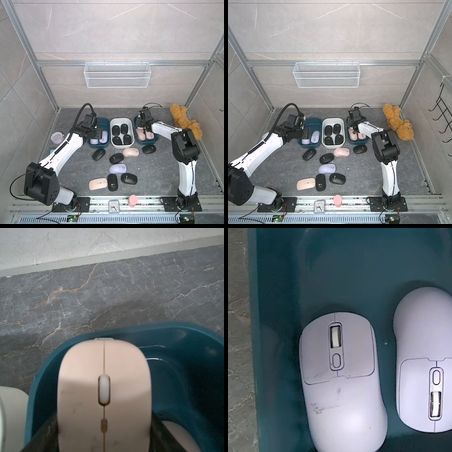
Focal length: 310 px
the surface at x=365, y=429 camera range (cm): 22.5
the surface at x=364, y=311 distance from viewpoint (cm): 26.7
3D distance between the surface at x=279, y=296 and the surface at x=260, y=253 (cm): 3.2
